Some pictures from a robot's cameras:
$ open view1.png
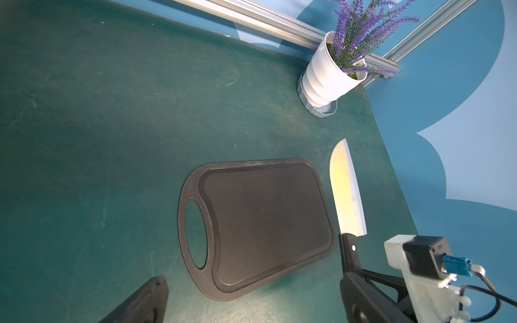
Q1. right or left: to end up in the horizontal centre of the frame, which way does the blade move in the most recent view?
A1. left

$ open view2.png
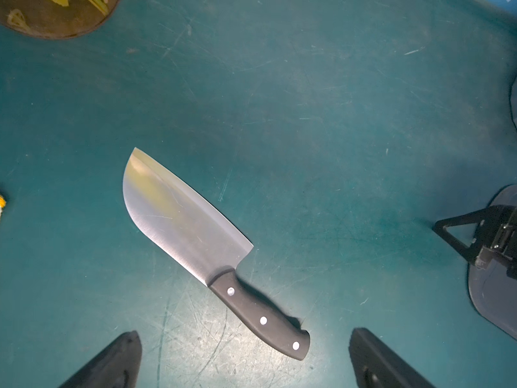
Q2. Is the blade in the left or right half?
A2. left

